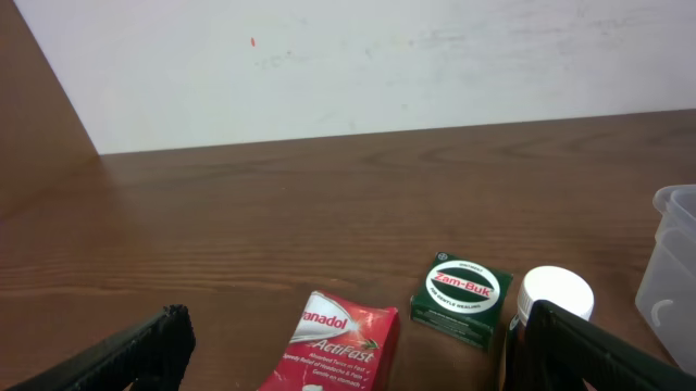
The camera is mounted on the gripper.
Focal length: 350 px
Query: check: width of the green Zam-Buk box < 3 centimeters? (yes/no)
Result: no
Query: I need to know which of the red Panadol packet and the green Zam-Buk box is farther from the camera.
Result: the green Zam-Buk box
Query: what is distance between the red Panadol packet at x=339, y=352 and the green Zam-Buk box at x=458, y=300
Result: approximately 9.9 centimeters
